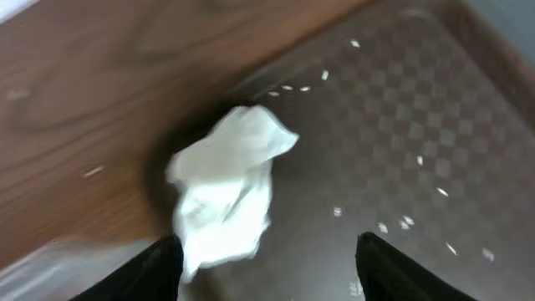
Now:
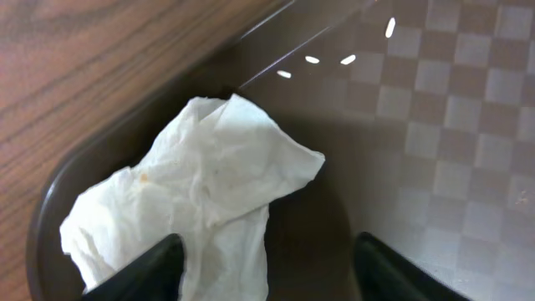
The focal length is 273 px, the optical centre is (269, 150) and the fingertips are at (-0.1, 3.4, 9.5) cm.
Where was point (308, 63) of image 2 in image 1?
[285, 89]
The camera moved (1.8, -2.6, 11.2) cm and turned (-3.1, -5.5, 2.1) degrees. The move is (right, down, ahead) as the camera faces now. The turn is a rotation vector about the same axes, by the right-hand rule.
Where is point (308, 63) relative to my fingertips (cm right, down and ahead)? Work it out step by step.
Same point in image 1: (285, 89)
Lens distortion: small
With the camera's turn undone = (285, 89) rotated by (3.1, 5.5, -2.1) degrees = (309, 72)
Shift in y = 72 - 63 = 9 px, too small to triangulate
Estimated depth ≈ 11.3 cm
Right of the camera = (x - centre x) × depth / focal length = (308 - 269) × 11.3 / 273 = 1.6 cm
Down from the camera = (y - centre y) × depth / focal length = (63 - 150) × 11.3 / 273 = -3.6 cm
Offset = (right, down, depth) - fingertips = (1.6, -3.6, 11.3) - (-0.1, 3.4, 9.5) = (1.7, -7.0, 1.8) cm
Would the fingertips close on that exact spot? no
